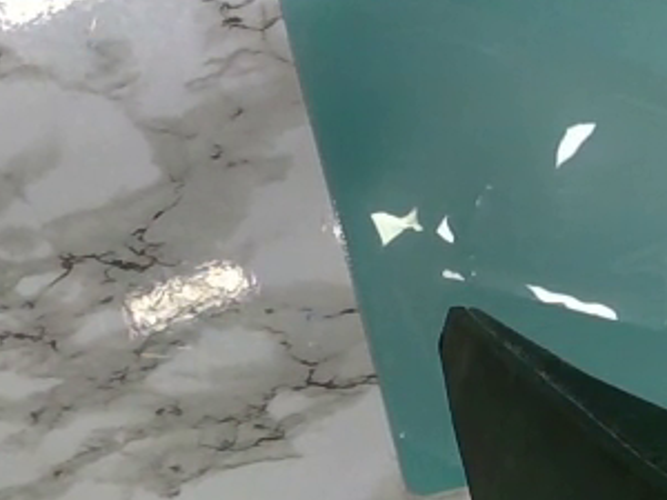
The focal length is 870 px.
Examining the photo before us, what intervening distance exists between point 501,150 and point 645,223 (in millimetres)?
52

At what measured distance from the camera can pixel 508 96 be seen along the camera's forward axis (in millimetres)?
265

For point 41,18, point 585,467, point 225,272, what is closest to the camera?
point 585,467

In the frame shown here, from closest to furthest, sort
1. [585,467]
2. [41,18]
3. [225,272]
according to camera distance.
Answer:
[585,467] < [41,18] < [225,272]

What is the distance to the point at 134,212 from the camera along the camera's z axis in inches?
10.41

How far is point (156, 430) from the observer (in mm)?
286

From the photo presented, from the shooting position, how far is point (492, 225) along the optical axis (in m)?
0.276

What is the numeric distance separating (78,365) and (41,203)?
0.055 metres

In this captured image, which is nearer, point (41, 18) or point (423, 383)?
point (41, 18)

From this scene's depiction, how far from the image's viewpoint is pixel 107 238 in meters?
0.266

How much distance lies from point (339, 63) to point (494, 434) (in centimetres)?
15.7

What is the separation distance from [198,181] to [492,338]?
0.509ft

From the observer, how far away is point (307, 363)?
28.4cm

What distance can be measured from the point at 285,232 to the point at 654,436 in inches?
7.36

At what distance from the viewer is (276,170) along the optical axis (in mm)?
265

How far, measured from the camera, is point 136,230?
266mm

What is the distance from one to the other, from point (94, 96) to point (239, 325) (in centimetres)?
8.5

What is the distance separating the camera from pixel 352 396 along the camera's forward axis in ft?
0.946

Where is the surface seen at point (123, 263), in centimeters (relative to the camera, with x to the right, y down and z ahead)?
(-6.6, 0.4, 26.9)

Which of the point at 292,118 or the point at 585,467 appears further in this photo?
the point at 292,118

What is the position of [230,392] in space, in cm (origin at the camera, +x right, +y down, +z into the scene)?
(-3.4, 4.6, 28.4)

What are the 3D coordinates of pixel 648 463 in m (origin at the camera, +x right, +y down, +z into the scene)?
(0.028, 0.019, 0.083)

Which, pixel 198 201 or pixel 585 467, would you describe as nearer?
pixel 585 467
